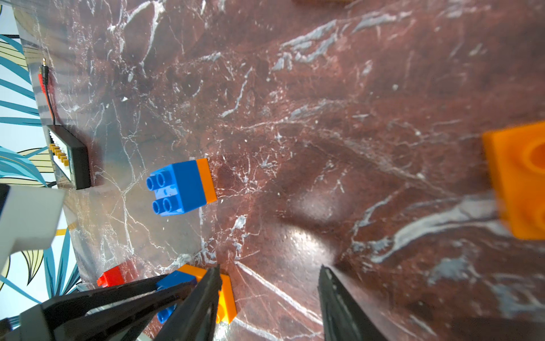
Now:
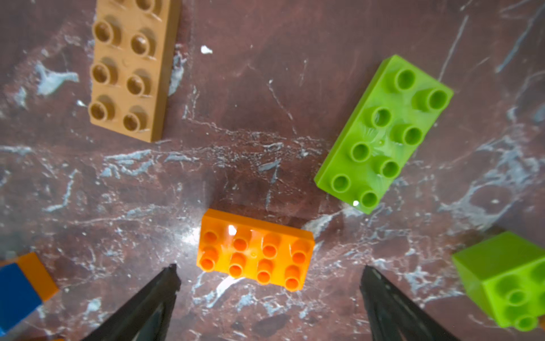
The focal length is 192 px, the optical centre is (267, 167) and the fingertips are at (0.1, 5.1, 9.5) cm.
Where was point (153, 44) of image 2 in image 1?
out of view
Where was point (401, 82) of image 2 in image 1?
out of view
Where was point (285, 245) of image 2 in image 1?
out of view
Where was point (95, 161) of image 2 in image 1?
[270, 53]
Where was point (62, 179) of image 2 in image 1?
[238, 81]
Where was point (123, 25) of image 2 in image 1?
out of view
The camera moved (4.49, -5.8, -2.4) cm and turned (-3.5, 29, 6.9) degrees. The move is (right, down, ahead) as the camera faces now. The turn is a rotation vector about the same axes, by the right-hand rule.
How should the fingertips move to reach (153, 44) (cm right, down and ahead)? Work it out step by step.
Match in image 1: out of view, so can't triangulate
Estimated depth: about 8.4 cm
Right of the camera: about -5.0 cm
Down from the camera: about -5.0 cm
From the fingertips = (right, down, depth) - fingertips = (-5.0, -5.0, 8.4) - (0.1, 5.1, 9.5) = (-5.1, -10.1, -1.1) cm
Between the fingers? no
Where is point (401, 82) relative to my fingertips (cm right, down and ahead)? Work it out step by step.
Match in image 1: out of view, so can't triangulate
Estimated depth: about 8.2 cm
Right of the camera: about 5.8 cm
Down from the camera: about -3.4 cm
From the fingertips = (right, down, depth) - fingertips = (5.8, -3.4, 8.2) - (0.1, 5.1, 9.5) = (5.7, -8.5, -1.3) cm
Between the fingers? no
